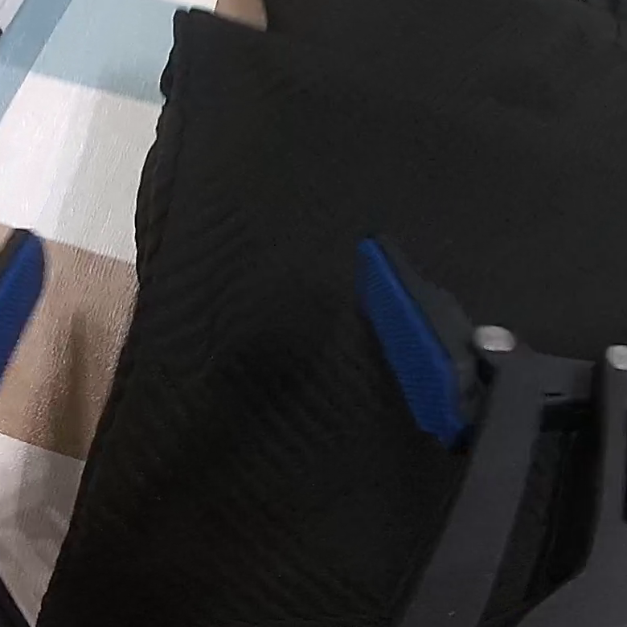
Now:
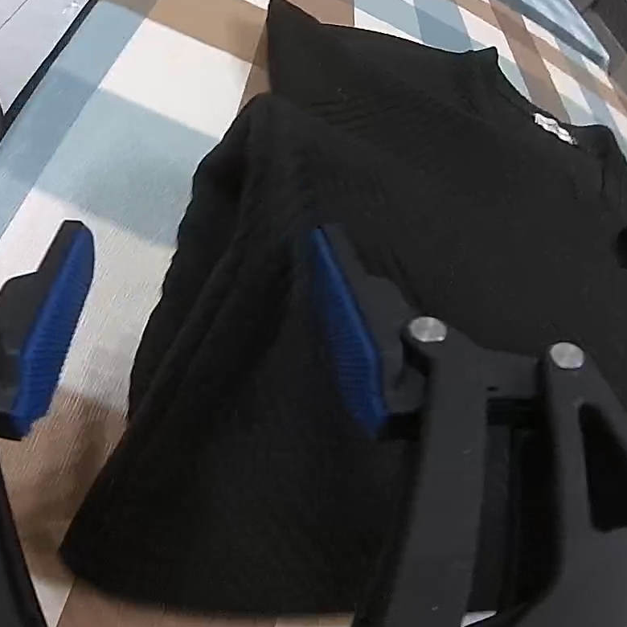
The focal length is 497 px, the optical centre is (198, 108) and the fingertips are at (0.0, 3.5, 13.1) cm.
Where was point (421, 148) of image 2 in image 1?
[413, 0]
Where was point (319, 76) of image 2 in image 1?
out of view
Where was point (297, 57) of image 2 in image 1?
out of view
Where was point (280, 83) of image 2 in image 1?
out of view
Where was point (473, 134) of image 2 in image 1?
out of view
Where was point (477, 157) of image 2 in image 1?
[475, 7]
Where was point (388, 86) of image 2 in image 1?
out of view
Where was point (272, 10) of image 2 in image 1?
out of view
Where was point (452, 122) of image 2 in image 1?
out of view
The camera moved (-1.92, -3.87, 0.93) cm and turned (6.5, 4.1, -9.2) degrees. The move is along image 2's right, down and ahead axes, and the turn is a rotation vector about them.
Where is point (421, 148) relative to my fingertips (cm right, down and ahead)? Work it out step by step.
Match in image 1: (413, 0)
Lens distortion: too large to triangulate
Depth ≈ 27.8 cm
Right of the camera ≈ 13.5 cm
Down from the camera ≈ 2.4 cm
From the fingertips = (right, down, depth) - fingertips = (13.5, 2.4, 27.8) - (0.0, 3.5, 13.1) = (13.5, -1.1, 14.7) cm
Between the fingers? no
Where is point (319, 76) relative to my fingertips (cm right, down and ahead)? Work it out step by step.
Match in image 1: out of view, so can't triangulate
Depth ≈ 28.3 cm
Right of the camera = (x - centre x) * depth / focal length = (319 - 198) * 28.3 / 497 = 6.9 cm
Down from the camera = (y - centre y) * depth / focal length = (76 - 108) * 28.3 / 497 = -1.8 cm
From the fingertips = (right, down, depth) - fingertips = (6.9, -1.8, 28.3) - (0.0, 3.5, 13.1) = (6.9, -5.3, 15.2) cm
Between the fingers? no
